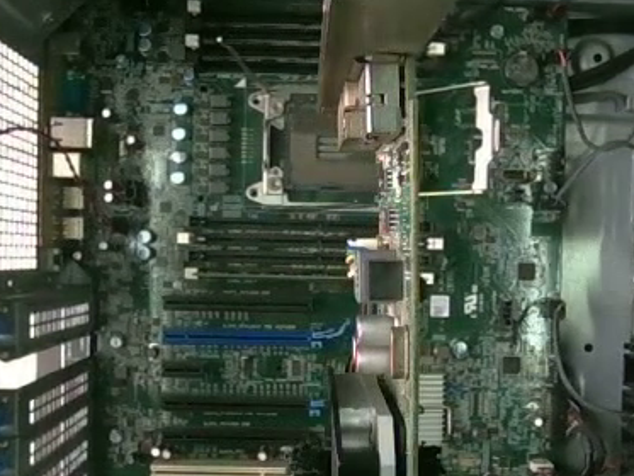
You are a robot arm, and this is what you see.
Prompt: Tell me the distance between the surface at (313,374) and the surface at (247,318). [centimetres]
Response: Roughly 5.3 centimetres

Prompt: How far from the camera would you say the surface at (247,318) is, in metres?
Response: Roughly 0.409 metres

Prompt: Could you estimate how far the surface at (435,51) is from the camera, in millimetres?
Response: Roughly 395 millimetres

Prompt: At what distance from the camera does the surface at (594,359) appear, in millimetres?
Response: Roughly 423 millimetres

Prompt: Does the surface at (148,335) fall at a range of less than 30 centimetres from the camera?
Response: Nope

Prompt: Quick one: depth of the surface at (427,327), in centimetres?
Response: Roughly 41.0 centimetres

